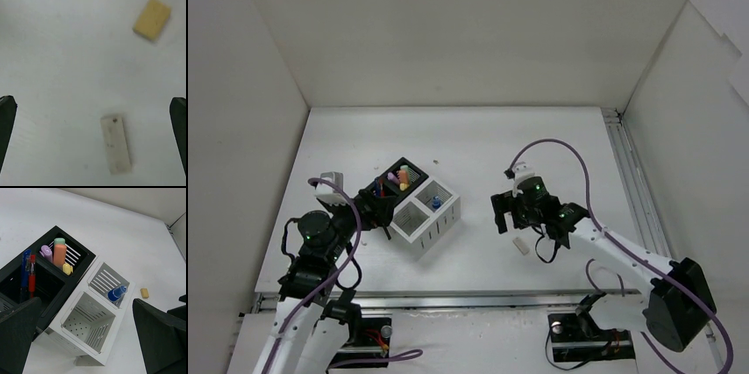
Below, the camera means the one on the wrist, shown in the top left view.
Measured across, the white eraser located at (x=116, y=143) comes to 2.1 centimeters.
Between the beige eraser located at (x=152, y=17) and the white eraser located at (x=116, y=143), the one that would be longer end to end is the white eraser.
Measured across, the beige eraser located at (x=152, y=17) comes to 2.5 centimeters.
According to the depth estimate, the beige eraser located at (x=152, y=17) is 23.5 centimeters from the camera.
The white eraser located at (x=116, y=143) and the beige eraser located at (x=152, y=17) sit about 11.9 centimeters from each other.
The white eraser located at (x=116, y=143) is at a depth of 24.3 centimeters.
